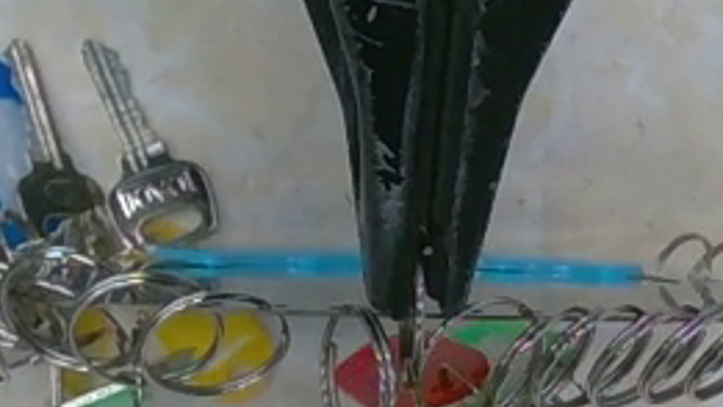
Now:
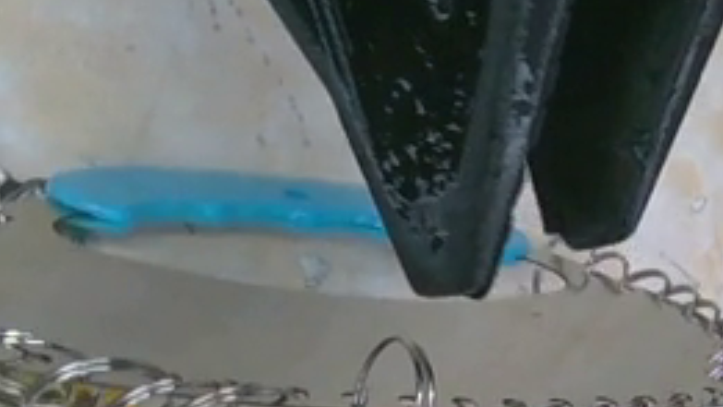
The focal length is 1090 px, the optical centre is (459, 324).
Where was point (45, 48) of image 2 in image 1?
[223, 26]
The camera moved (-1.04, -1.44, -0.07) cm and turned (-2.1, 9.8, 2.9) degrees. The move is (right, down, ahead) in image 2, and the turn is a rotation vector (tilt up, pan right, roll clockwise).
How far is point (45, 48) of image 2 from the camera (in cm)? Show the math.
In image 1: (223, 26)
Lens distortion: small
With the camera's turn undone = (223, 26) rotated by (2.1, -9.8, -2.9) degrees = (-3, -17)
Disparity in y = -17 - 48 = -65 px
Pixels from centre = -17 - 324 = -341 px
Depth = (focal length · move down - pixels from centre · move ahead) / disparity = (1090 · (-1.44) - (-341) · (-0.07)) / (-65) = (-1569.6 - 23.87) / (-65) = -1593.47 / (-65) = 24.5 cm
